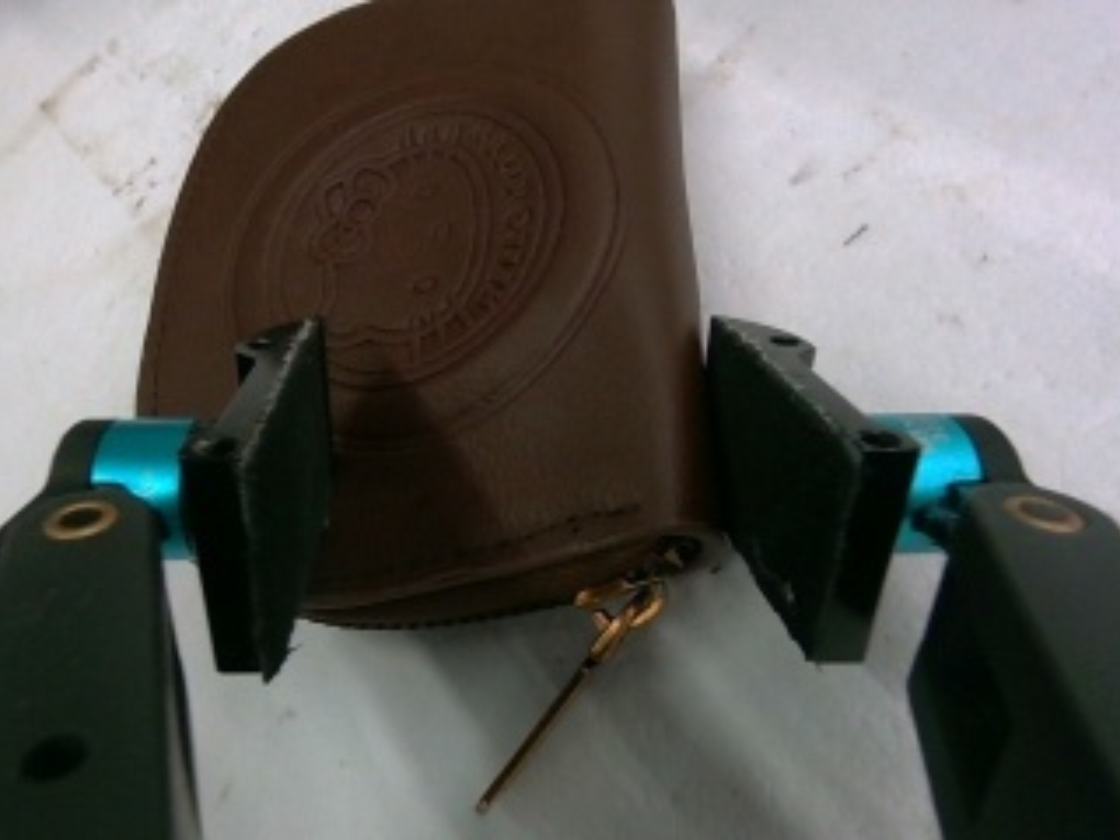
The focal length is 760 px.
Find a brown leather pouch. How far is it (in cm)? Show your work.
Pixel: (432, 194)
Edge pixels: (151, 326), (696, 297)
Size in pixels = √((696 − 151)² + (326 − 297)²) = 546 px
True size ≈ 7.5 cm
Distance = focal length × true size ÷ size in pixels = 760 × 7.5 ÷ 546 = 10.4 cm
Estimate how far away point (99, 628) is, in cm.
5.6
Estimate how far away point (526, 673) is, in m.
0.103
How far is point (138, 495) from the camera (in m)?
0.076
